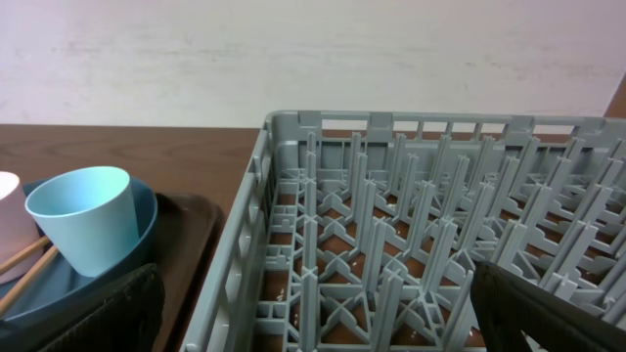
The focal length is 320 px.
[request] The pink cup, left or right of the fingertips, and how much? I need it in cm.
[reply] Should be 26 cm to the left.
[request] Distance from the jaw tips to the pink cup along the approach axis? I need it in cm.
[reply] About 16 cm along the axis.
